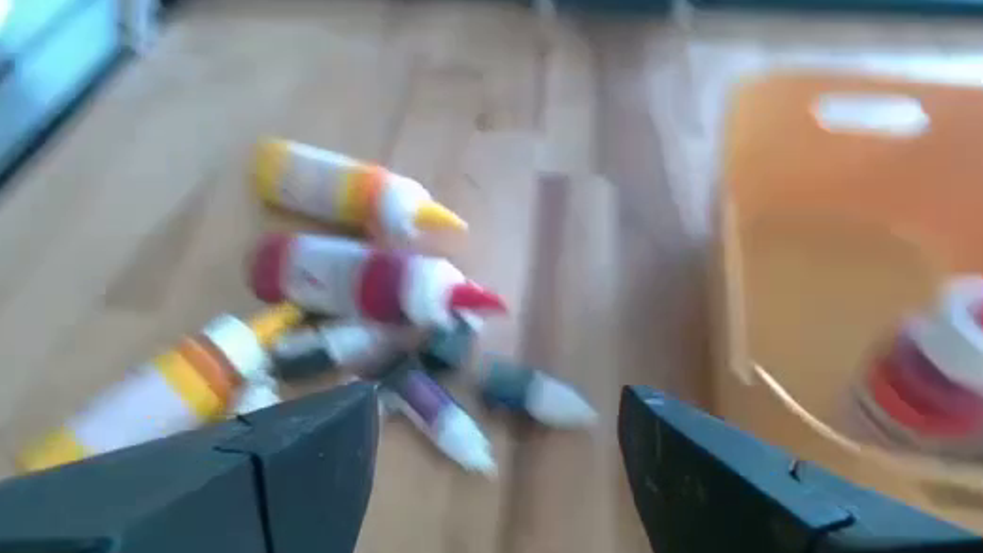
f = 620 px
how far do the fingers have to go forward to get to the red-and-white bottle at column 948, row 384
A rough figure will do. Reply in plain English.
Answer: Around 6 cm to go.
